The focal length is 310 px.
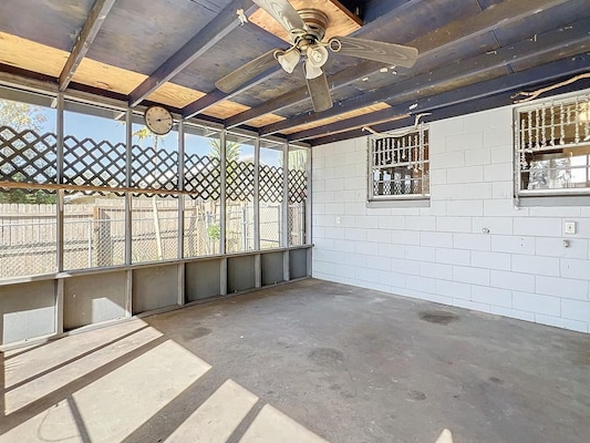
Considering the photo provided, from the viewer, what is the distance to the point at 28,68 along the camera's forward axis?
113 inches

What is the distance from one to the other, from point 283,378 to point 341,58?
2.67 m

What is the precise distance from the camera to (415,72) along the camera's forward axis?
306cm

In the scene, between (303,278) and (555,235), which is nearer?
(555,235)

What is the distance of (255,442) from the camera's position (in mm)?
1720

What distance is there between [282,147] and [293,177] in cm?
56

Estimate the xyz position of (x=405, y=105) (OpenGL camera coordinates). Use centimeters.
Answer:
(136, 143, -385)

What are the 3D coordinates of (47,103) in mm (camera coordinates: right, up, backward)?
(-2539, 1209, -3121)

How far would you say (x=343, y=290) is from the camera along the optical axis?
491 centimetres

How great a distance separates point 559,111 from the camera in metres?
3.37

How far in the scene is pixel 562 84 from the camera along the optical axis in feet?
10.2

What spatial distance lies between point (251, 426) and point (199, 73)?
9.68ft

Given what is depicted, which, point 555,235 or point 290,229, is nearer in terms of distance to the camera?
point 555,235

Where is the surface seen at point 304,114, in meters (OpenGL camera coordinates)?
(0.13, 1.51, -4.36)

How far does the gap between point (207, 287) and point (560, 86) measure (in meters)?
4.70

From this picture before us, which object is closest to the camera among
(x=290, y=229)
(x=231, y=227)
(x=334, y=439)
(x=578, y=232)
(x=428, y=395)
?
(x=334, y=439)

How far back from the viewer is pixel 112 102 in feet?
11.4

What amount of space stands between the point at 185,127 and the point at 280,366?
10.4 ft

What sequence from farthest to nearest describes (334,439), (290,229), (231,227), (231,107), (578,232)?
(290,229) → (231,227) → (231,107) → (578,232) → (334,439)

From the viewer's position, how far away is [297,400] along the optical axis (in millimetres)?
2100

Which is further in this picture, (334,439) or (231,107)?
(231,107)

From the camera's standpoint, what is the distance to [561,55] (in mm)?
2725

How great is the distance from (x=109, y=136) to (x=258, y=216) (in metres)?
2.32
